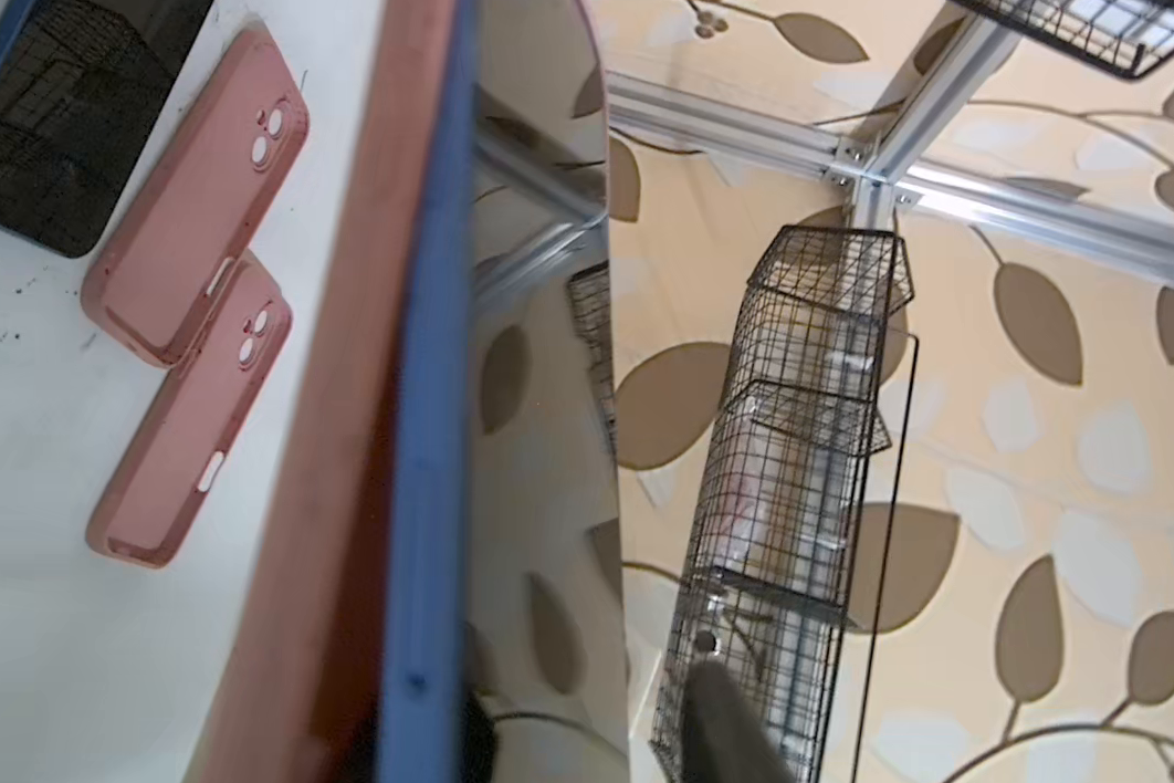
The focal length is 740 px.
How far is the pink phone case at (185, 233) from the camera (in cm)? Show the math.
Actual span ≈ 15.4 cm
Edges: (119, 341), (288, 70)
Span in pixels = sqrt((288 - 119)^2 + (341 - 70)^2) = 319 px
Depth = focal length * actual span / span in pixels = 740 * 15.4 / 319 = 35.7 cm
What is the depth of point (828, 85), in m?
0.65
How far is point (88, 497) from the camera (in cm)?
33.6
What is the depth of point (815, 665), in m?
0.56
